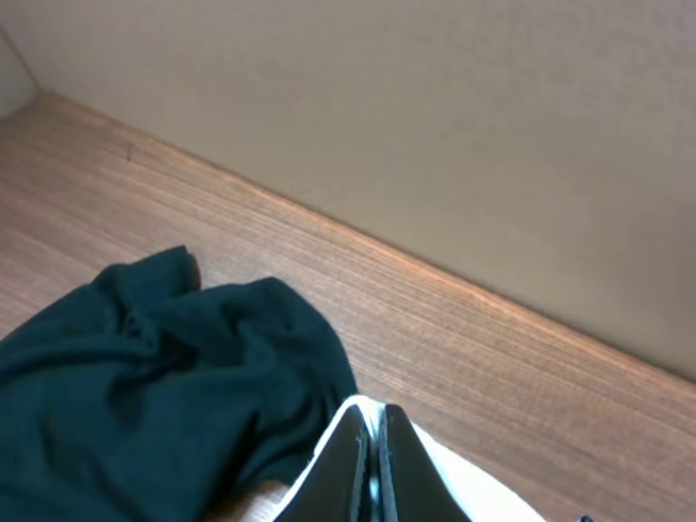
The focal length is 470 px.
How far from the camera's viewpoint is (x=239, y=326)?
0.303 meters

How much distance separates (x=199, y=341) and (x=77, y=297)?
98mm

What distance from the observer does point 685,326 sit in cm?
25.2

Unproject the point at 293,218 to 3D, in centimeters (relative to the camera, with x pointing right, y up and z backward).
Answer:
(-4.3, 3.4, -38.4)

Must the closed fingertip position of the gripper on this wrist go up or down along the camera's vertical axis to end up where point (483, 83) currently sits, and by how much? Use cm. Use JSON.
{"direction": "up", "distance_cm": 11.5}

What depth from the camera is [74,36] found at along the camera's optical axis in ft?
1.270

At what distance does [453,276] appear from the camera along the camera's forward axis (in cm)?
34.3

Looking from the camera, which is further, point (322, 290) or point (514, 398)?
point (322, 290)

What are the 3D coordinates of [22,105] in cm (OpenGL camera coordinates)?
(-32.4, 15.6, -48.8)

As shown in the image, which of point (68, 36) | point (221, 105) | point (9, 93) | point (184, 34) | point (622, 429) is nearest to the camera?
point (622, 429)

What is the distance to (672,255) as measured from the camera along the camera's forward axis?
0.222 metres

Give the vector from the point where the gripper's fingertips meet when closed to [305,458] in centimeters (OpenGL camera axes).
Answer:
(-2.9, -7.8, -17.2)

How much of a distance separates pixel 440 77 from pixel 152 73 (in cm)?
24.2

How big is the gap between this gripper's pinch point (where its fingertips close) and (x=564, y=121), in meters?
0.170

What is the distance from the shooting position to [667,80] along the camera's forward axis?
0.166m

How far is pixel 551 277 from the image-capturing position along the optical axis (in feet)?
0.933

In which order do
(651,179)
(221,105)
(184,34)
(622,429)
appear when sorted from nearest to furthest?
(651,179) < (622,429) < (184,34) < (221,105)

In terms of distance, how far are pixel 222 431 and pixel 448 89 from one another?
0.209m

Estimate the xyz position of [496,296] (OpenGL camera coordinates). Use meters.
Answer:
(0.107, -0.025, -0.331)

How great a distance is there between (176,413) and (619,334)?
0.891 ft

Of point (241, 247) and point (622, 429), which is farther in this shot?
point (241, 247)

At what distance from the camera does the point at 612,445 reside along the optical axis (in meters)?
0.267

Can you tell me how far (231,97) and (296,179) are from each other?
2.86 inches

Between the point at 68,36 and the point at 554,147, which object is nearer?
the point at 554,147

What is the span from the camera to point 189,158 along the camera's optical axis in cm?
42.9

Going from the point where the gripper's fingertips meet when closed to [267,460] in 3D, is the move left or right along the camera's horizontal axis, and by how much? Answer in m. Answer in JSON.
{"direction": "left", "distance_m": 0.049}

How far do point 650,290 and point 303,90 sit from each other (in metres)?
0.229
